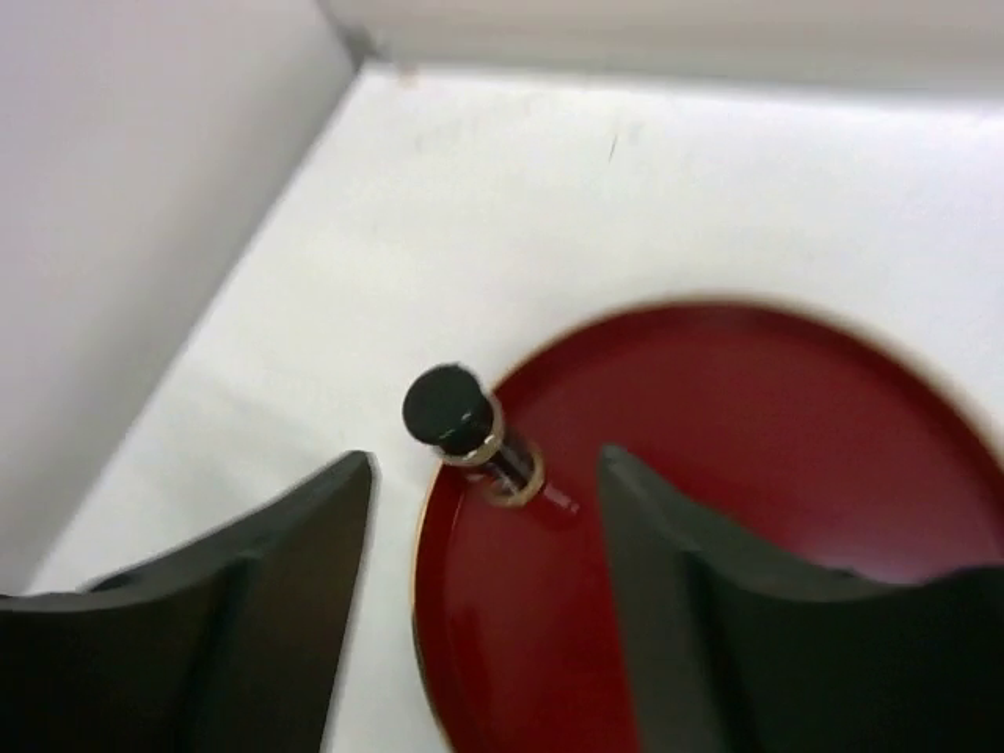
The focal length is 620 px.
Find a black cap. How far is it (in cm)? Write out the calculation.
Pixel: (447, 411)
Edge pixels: (423, 373), (470, 451)
Size in pixels = √((470 - 423)² + (451 - 373)²) = 91 px
Actual size ≈ 4.2 cm
Depth = focal length · actual size / size in pixels = 620 · 4.2 / 91 = 28.6 cm
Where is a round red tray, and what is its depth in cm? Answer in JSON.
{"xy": [782, 422], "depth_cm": 32.8}
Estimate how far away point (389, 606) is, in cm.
36.2
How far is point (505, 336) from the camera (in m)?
0.409
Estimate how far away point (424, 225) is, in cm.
47.5
